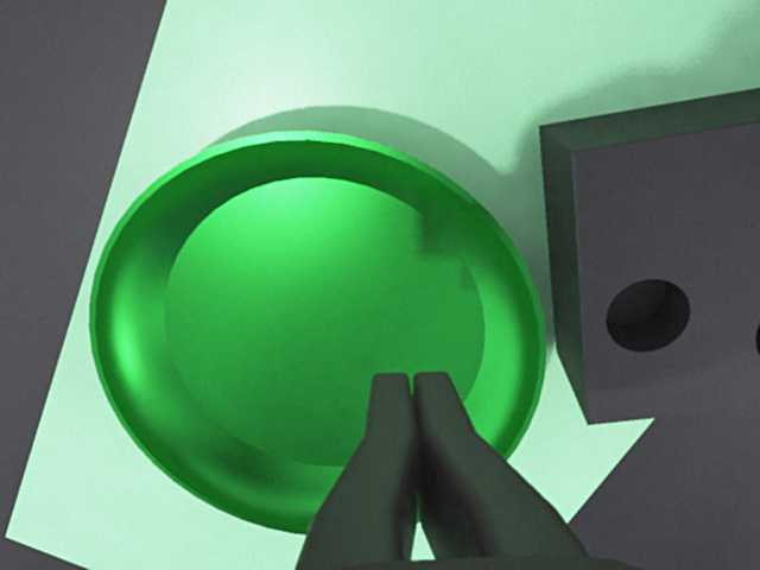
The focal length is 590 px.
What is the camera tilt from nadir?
roughly 23 deg
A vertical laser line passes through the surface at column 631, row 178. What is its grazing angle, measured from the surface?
roughly 90 deg
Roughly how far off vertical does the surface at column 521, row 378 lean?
roughly 34 deg
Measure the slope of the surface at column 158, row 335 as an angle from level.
roughly 33 deg
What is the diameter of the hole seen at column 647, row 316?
roughly 22 millimeters
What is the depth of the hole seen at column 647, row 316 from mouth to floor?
roughly 17 millimeters
